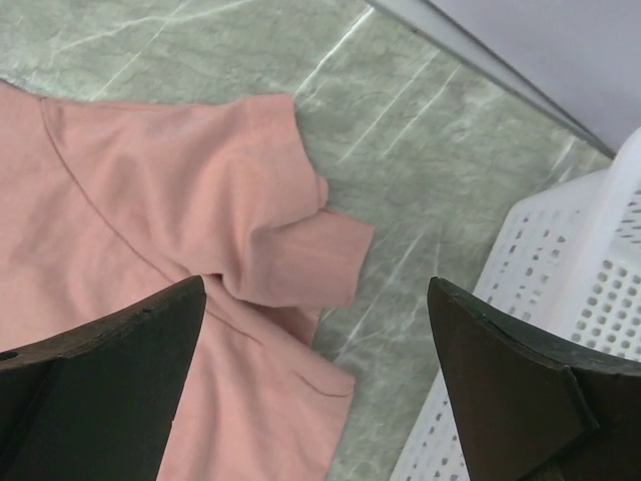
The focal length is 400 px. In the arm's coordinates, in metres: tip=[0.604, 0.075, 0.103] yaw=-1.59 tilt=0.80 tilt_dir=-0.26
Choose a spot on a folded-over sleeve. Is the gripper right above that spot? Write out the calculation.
Folded-over sleeve: pixel (290, 241)
Where the gripper would land: (286, 255)
Offset right in the picture ≈ 0.002 m
Offset up in the picture ≈ 0.009 m
Picture right, in the arm's axes = (cos(yaw), sin(yaw)) = (cos(-1.59), sin(-1.59)) = (-0.019, -1.000)
Picture up, in the arm's axes = (-sin(yaw), cos(yaw)) = (1.000, -0.019)
Move = offset right · picture right + offset up · picture up = 0.002 · (-0.019, -1.000) + 0.009 · (1.000, -0.019) = (0.009, -0.002) m
New position = tip + move = (0.604, 0.075) + (0.009, -0.002) = (0.613, 0.073) m
Length of the move = √(0.009² + (-0.002)²) = 0.009 m
Lined up (within 0.02 m)? 0.009 < 0.02, so yes
